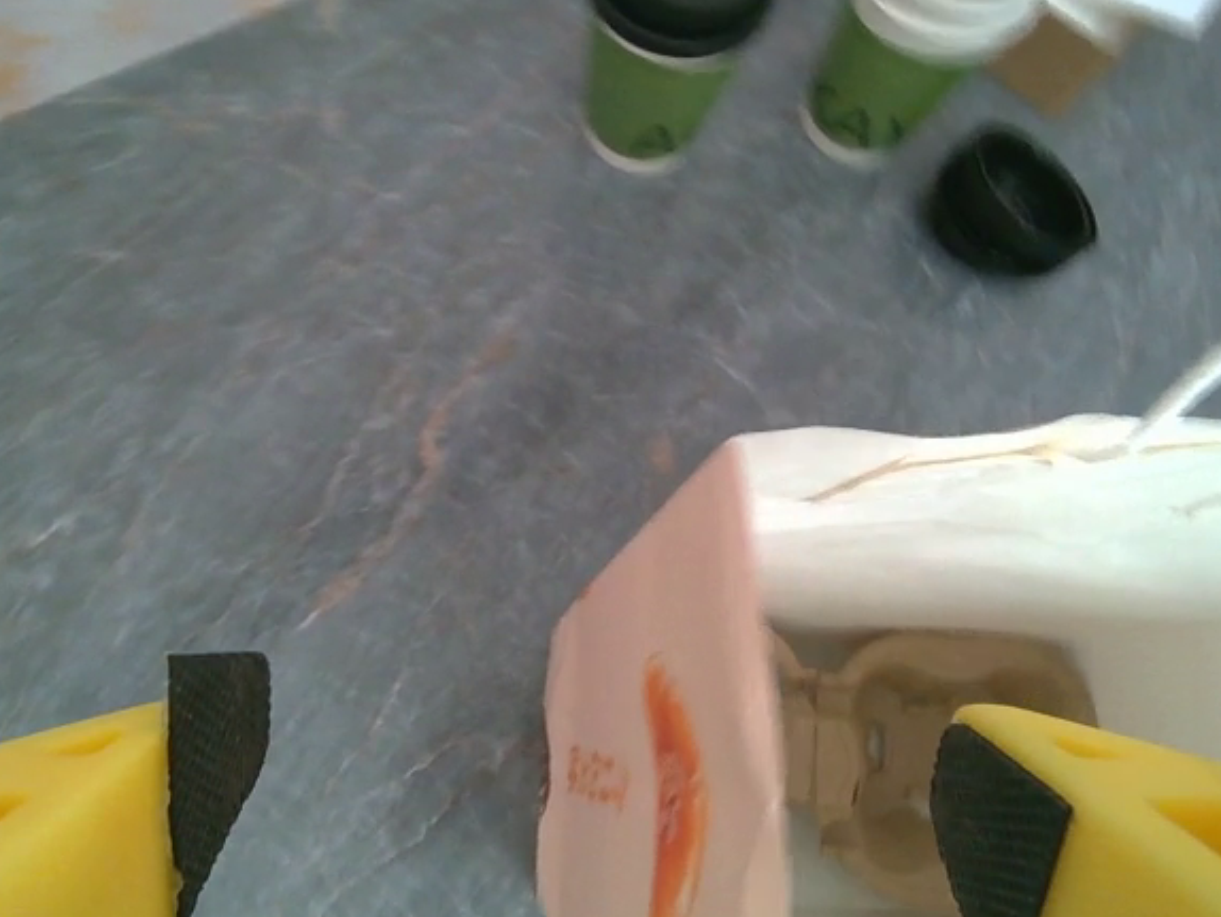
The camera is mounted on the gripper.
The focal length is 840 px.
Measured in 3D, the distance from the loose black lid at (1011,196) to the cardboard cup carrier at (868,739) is 31.6 cm.
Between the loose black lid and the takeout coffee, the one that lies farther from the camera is the loose black lid.
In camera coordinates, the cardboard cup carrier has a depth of 35.1 cm.
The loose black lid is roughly 8.3 cm across.
